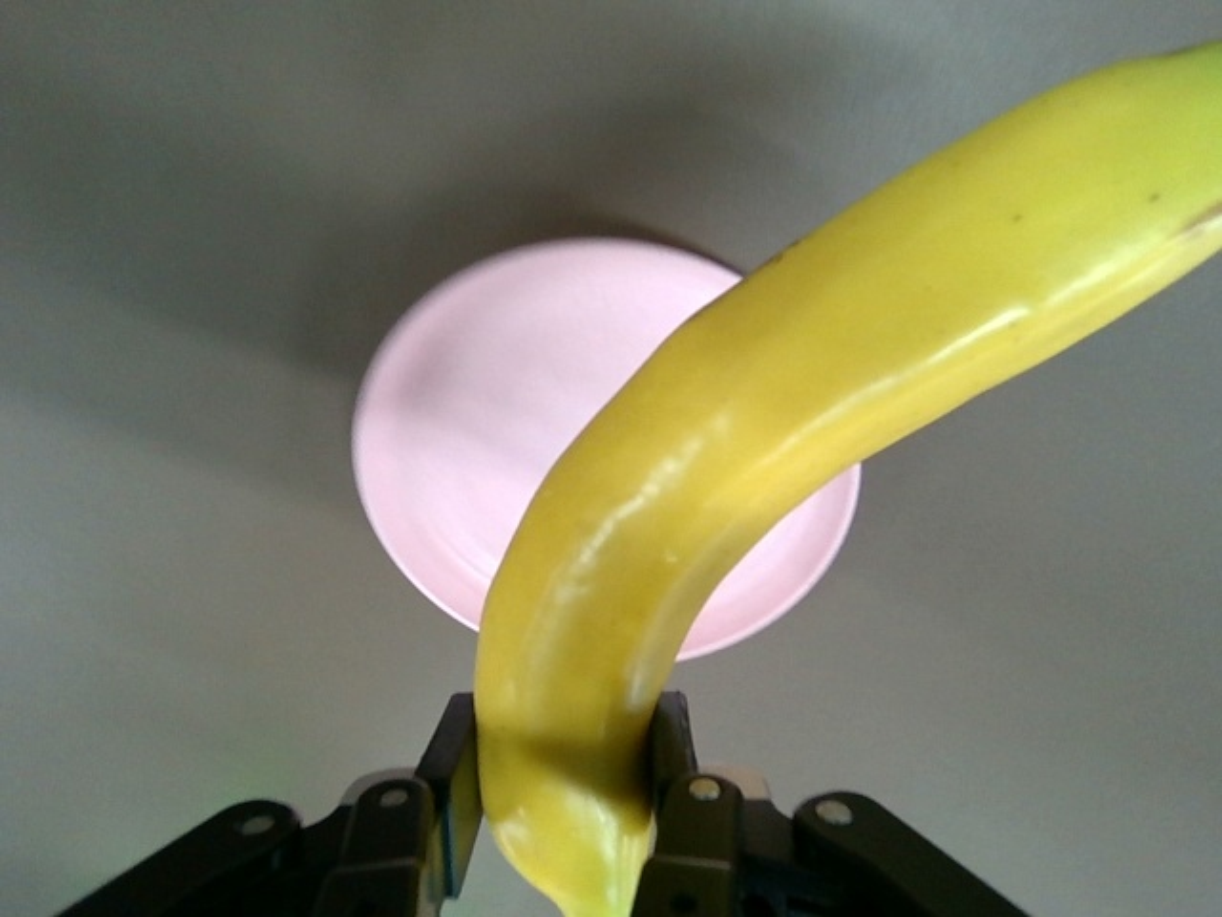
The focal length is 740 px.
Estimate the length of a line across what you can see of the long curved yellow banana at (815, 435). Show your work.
Real size ≈ 16.1 cm
Edge pixels: (485, 806), (1152, 58)
Size in the image = √((1152 − 485)² + (806 − 58)²) = 1002 px
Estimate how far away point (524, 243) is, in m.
0.260
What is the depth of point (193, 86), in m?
0.240
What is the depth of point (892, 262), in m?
0.108
